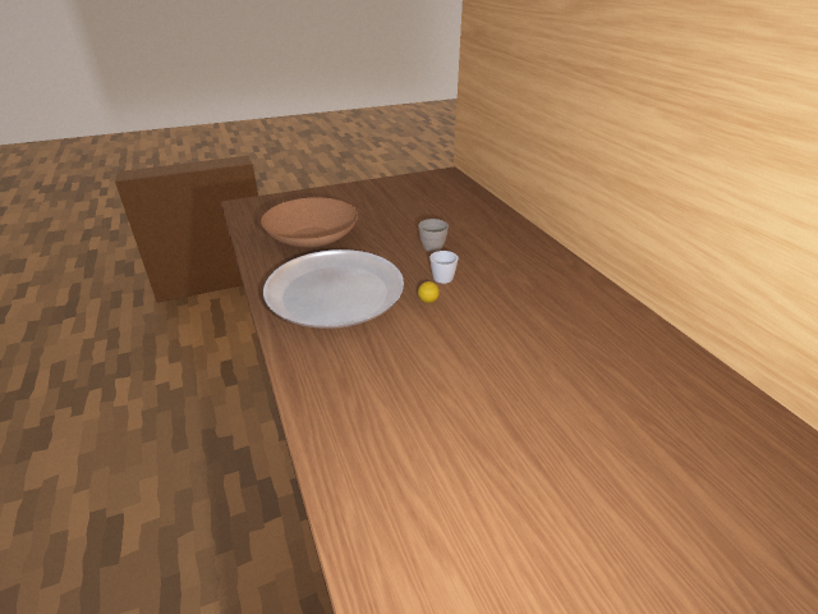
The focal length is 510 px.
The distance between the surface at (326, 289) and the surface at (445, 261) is 24 cm.
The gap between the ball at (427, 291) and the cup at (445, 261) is 4 cm.
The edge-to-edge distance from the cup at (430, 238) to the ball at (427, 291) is 16 cm.
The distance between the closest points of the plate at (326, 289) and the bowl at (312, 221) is 2 cm.
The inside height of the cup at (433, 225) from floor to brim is 5 cm.
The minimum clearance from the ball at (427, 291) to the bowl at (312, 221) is 23 cm.
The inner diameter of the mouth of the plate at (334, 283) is 26 cm.
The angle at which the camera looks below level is 35°.
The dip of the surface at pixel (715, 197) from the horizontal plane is 90°.
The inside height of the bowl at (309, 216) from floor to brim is 5 cm.
